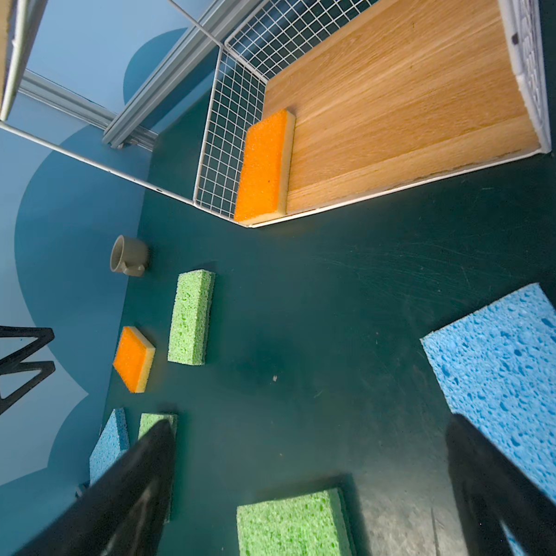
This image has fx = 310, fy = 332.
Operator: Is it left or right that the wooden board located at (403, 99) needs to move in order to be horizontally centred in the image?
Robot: left
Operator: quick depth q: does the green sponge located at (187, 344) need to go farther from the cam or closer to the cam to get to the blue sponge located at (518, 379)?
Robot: closer
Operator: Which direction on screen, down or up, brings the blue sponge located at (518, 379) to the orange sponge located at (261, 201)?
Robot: up
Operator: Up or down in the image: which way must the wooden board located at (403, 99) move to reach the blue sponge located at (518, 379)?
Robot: down
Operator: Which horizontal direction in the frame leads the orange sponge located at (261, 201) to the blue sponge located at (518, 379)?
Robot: right
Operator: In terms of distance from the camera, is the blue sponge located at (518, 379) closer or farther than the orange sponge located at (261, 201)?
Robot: closer
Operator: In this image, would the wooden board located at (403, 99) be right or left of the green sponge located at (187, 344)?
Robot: right
